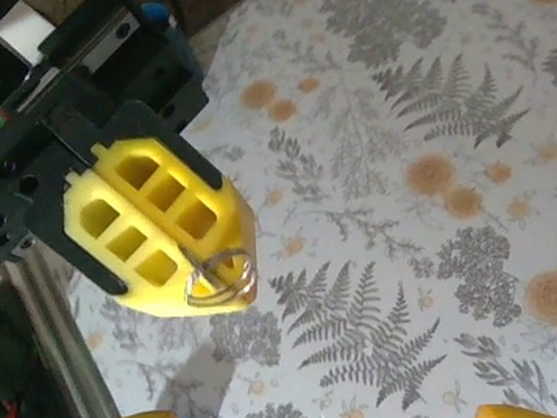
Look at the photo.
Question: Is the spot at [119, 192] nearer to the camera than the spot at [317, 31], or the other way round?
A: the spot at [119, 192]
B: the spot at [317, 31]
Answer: A

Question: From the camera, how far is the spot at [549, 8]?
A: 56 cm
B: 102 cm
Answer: A

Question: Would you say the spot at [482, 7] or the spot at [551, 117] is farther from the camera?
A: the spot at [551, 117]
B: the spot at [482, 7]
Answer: B

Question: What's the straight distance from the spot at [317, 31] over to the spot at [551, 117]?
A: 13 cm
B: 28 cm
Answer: B

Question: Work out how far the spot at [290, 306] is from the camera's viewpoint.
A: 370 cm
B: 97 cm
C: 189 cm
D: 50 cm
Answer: D

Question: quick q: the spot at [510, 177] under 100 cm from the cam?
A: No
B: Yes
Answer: B

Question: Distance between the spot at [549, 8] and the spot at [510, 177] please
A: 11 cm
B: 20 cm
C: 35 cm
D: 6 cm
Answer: B

